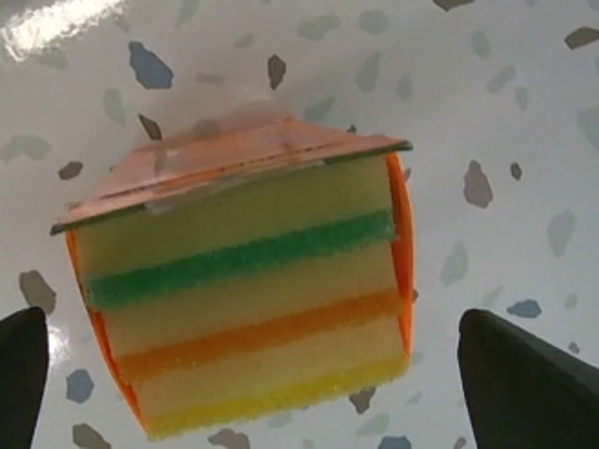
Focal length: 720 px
The camera sees the spot at x=303, y=248 at a depth of 169 mm.
From the lens, the spot at x=592, y=331 is about 337 mm away.
In this image, the depth of the spot at x=434, y=369 is roughly 329 mm.
Ranking the spot at x=184, y=329 and the spot at x=465, y=420 by depth, the farther comes out as the spot at x=465, y=420.
